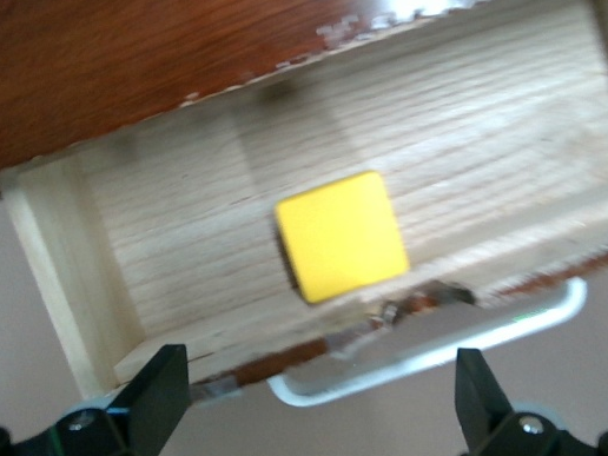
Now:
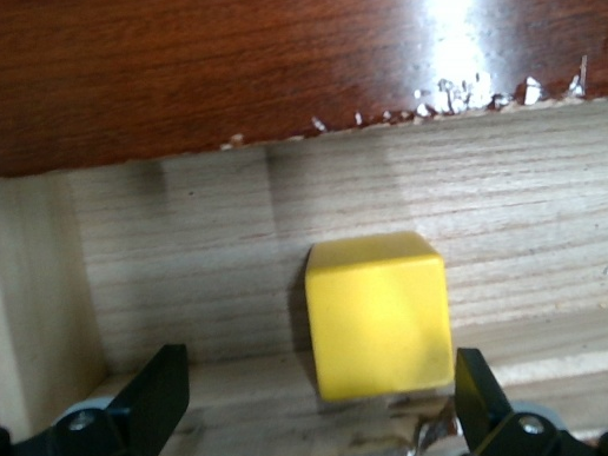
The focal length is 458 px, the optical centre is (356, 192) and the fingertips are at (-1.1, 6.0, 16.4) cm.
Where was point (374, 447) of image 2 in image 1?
[349, 323]
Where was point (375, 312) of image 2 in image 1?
[335, 225]
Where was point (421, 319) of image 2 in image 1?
[373, 224]
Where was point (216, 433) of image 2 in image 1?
[231, 346]
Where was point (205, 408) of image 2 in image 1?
[222, 332]
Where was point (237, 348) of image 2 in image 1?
[245, 294]
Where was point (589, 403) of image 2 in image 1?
[516, 262]
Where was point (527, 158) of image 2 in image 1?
[447, 93]
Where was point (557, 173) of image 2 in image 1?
[474, 100]
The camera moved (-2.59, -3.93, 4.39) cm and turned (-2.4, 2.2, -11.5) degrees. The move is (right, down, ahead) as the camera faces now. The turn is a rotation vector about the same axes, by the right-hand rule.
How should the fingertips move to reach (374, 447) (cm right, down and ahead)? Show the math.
Match in image 1: (349, 323)
Lens distortion: small
Without the rotation = (349, 323) rotated by (2.4, -2.2, 11.5) degrees = (308, 297)
Shift in y = 297 - 447 = -150 px
Pixels from centre = 297 - 192 = 105 px
Depth = (focal length * move down - pixels from centre * move ahead) / shift = (458 * (-3.93) - 105 * 4.39) / (-150) = (-1799.94 - 460.95) / (-150) = -2260.89 / (-150) = 15.1 cm
Right of the camera = (x - centre x) * depth / focal length = (374 - 356) * 15.1 / 458 = 0.6 cm
Down from the camera = (y - centre y) * depth / focal length = (447 - 192) * 15.1 / 458 = 8.4 cm
Offset = (right, down, depth) - fingertips = (0.6, 8.4, 15.1) - (-1.1, 6.0, 16.4) = (1.7, 2.4, -1.3) cm
Between the fingers? no
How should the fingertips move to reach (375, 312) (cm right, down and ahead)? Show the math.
Match in image 1: (335, 225)
Lens distortion: small
Without the rotation = (335, 225) rotated by (2.4, -2.2, 11.5) degrees = (313, 199)
Shift in y = 199 - 312 = -113 px
Pixels from centre = 199 - 192 = 7 px
Depth = (focal length * move down - pixels from centre * move ahead) / shift = (458 * (-3.93) - 7 * 4.39) / (-113) = (-1799.94 - 30.73) / (-113) = -1830.67 / (-113) = 16.2 cm
Right of the camera = (x - centre x) * depth / focal length = (375 - 356) * 16.2 / 458 = 0.7 cm
Down from the camera = (y - centre y) * depth / focal length = (312 - 192) * 16.2 / 458 = 4.2 cm
Offset = (right, down, depth) - fingertips = (0.7, 4.2, 16.2) - (-1.1, 6.0, 16.4) = (1.8, -1.8, -0.2) cm
Between the fingers? maybe
